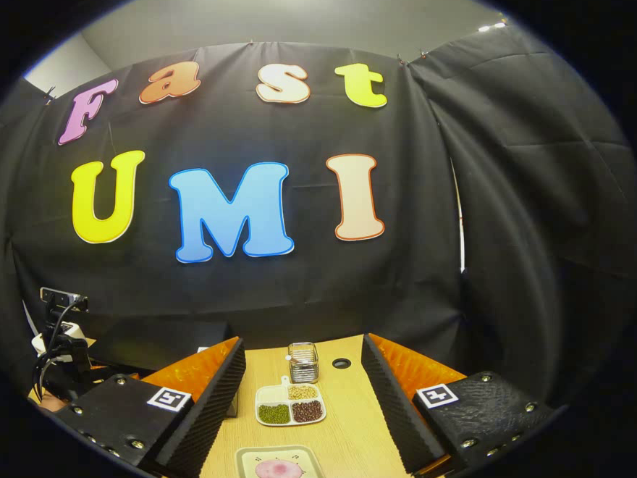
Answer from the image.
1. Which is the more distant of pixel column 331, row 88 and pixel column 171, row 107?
pixel column 331, row 88
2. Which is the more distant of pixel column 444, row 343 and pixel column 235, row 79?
pixel column 444, row 343
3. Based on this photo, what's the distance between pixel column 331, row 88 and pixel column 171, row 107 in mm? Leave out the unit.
533
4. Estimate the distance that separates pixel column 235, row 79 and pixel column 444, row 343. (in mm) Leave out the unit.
1320
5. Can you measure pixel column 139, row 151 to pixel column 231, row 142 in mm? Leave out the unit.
295
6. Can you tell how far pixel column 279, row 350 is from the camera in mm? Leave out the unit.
634
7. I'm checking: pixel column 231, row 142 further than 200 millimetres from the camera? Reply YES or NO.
YES
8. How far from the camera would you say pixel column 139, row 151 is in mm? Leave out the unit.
484
